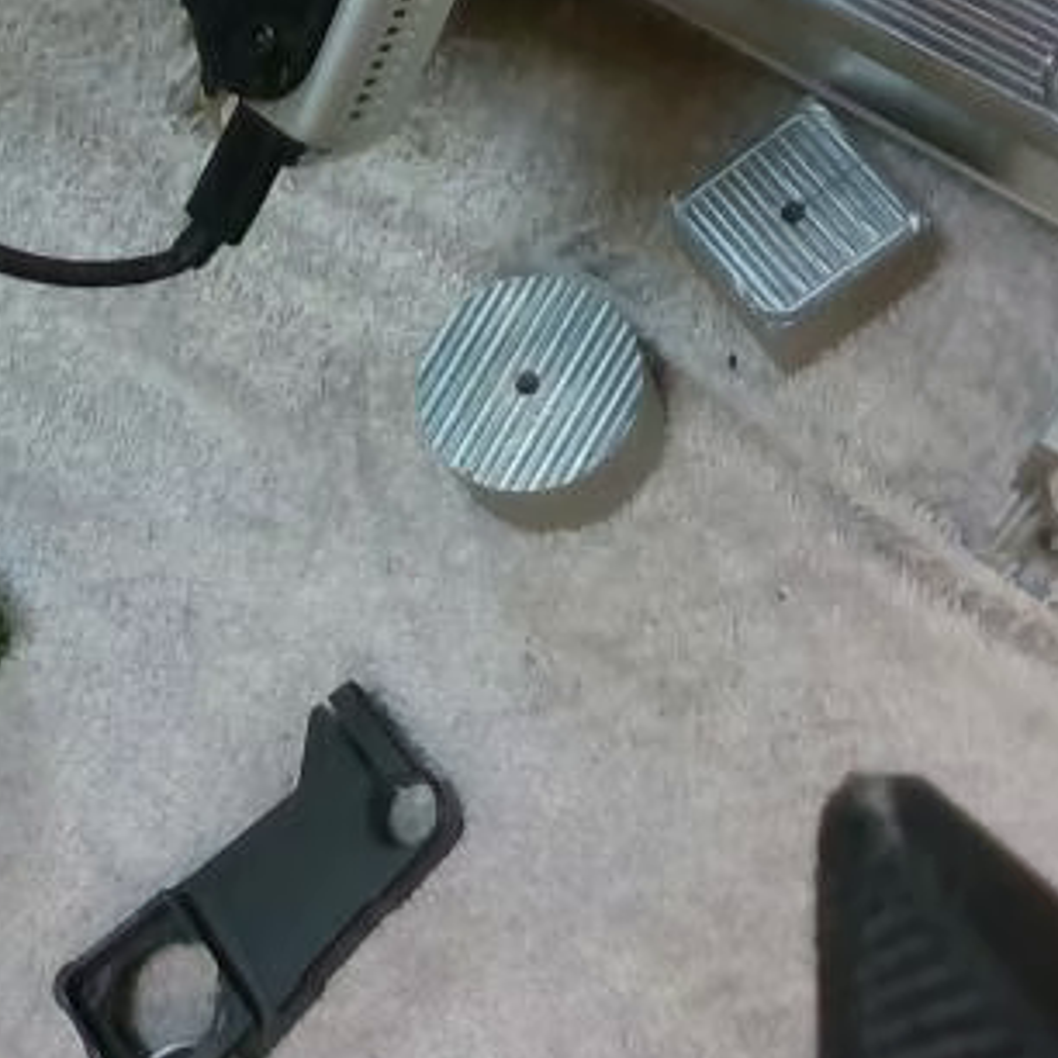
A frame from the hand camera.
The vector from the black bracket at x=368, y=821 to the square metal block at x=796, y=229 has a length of 6 inches.
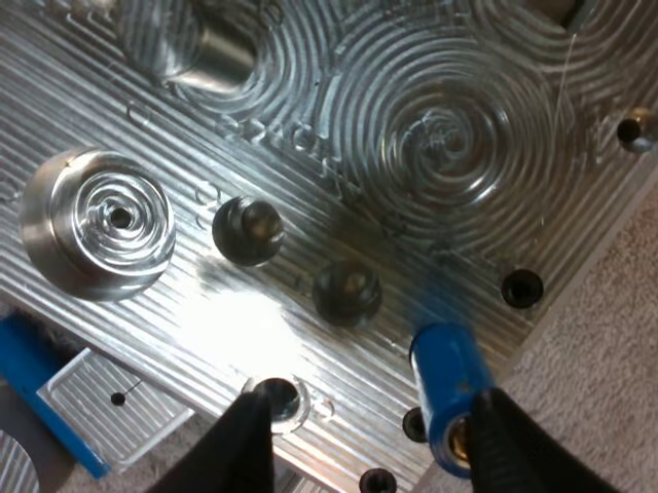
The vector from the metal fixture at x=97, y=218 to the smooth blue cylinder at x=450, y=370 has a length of 4 inches.
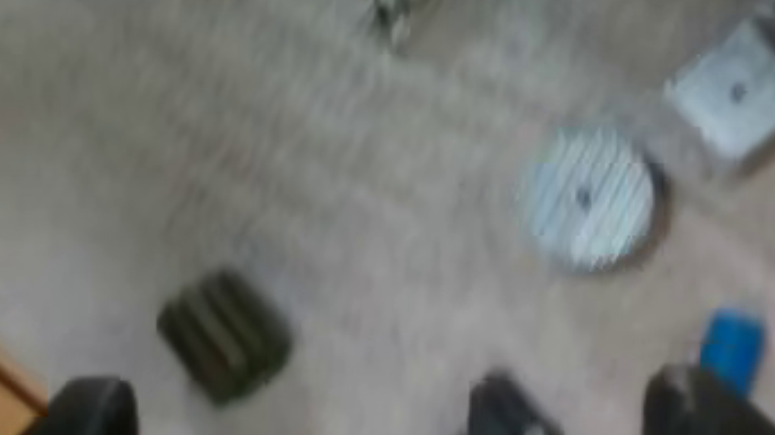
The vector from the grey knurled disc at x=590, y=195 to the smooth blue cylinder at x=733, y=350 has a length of 3 inches.
